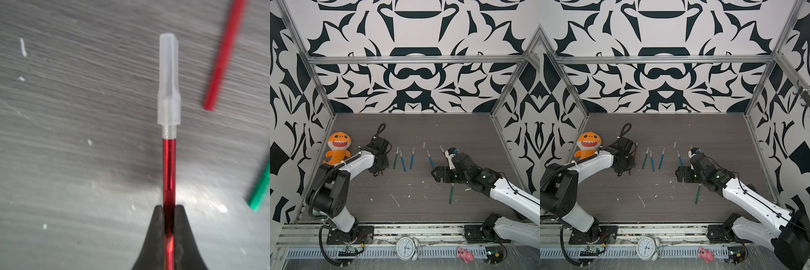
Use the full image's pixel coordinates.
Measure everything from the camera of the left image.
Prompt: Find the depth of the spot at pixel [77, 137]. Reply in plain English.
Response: From the lens, the spot at pixel [77, 137] is about 11.4 centimetres away.

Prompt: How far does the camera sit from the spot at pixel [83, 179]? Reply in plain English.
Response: Seen from the camera, the spot at pixel [83, 179] lies at a depth of 12.0 centimetres.

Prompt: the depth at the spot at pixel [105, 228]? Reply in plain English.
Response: From the lens, the spot at pixel [105, 228] is about 12.7 centimetres away.

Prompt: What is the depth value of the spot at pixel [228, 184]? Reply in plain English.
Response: The spot at pixel [228, 184] lies at roughly 10.8 centimetres from the camera.

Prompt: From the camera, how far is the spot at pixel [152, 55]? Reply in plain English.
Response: The range from the camera to the spot at pixel [152, 55] is 9.7 centimetres.

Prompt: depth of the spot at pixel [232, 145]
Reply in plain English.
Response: The range from the camera to the spot at pixel [232, 145] is 10.2 centimetres.

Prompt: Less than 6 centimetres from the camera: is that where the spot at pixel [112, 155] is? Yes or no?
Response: No.

